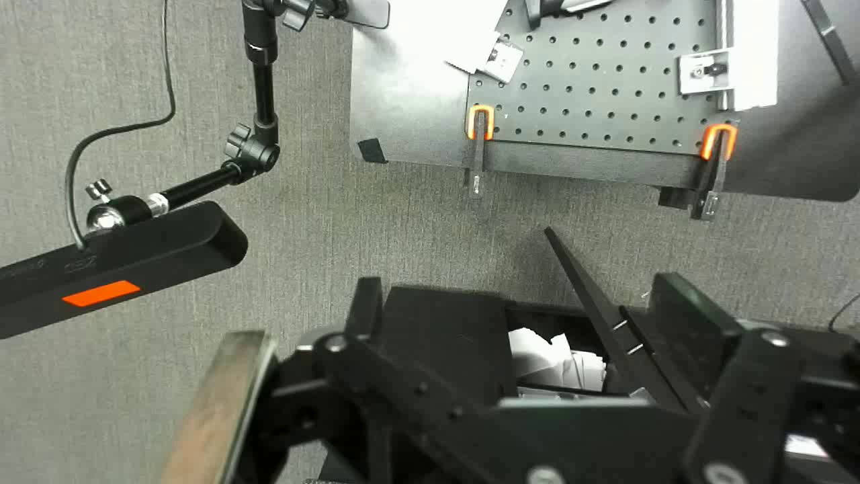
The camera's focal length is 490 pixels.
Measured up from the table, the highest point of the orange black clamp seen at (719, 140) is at 2.8 centimetres.
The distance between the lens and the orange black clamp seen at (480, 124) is 59.3 centimetres.
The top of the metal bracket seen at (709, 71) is 3.2 centimetres above the table.
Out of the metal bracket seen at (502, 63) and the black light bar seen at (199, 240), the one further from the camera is the metal bracket.
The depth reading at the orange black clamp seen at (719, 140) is 57.1 centimetres.
